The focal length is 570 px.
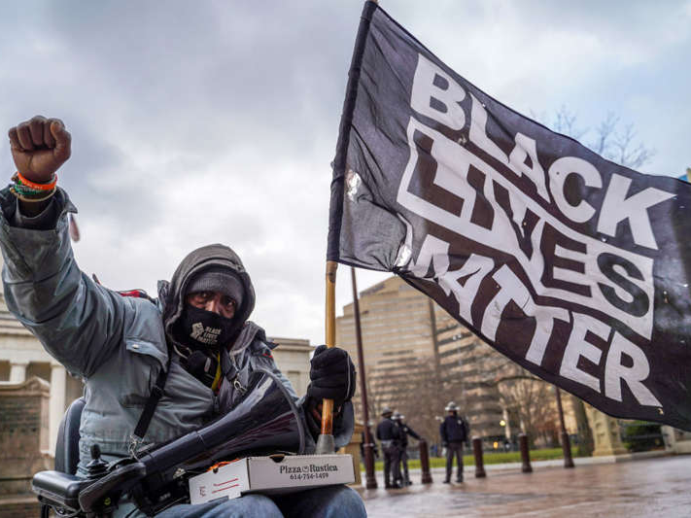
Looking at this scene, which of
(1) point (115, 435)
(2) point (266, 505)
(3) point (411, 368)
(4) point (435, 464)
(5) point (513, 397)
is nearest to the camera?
(2) point (266, 505)

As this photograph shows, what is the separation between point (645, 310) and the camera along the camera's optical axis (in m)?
3.65

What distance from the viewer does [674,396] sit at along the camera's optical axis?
3448 mm

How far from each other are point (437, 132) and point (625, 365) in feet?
6.09

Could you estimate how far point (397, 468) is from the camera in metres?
14.3

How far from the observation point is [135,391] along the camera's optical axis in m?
2.10

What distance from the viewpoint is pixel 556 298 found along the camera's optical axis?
11.9 ft

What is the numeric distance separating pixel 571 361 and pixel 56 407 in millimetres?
55028

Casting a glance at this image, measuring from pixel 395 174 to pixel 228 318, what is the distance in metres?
1.61

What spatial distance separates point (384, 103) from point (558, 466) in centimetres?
1863

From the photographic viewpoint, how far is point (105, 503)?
1.68 meters

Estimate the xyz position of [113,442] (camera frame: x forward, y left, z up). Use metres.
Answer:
(2.03, 0.83, -0.66)

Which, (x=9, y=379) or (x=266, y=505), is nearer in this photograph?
(x=266, y=505)

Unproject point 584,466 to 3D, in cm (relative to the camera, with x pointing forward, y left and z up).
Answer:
(1713, -713, -620)

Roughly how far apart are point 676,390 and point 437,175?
1.94m

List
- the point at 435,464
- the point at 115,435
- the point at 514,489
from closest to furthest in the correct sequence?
the point at 115,435 → the point at 514,489 → the point at 435,464

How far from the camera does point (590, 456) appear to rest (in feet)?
75.1

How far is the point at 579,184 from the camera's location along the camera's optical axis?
393 centimetres

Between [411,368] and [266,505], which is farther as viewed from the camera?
[411,368]

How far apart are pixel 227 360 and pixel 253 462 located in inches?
31.1

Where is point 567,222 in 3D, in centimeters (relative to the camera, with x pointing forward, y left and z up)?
(385, -149, 25)

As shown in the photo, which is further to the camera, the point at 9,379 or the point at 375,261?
the point at 9,379

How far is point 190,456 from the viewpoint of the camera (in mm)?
1930
